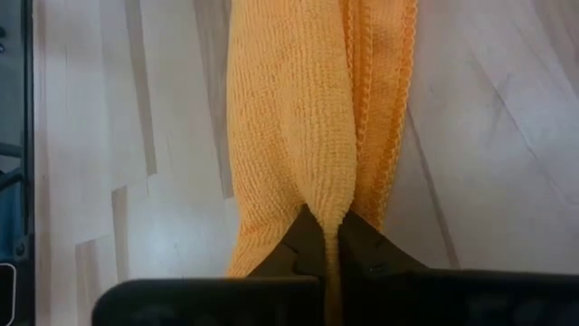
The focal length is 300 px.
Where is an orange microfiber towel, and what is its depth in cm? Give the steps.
Position in the image: (320, 51)
Edge pixels: (229, 141), (398, 150)
Apparent span = √((398 − 229)² + (150 − 141)²) = 169 px
Actual span ≈ 6.6 cm
Depth = focal length × actual span / apparent span = 300 × 6.6 / 169 = 11.7 cm
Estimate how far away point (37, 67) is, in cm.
19.9
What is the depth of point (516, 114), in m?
0.082
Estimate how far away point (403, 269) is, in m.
0.061
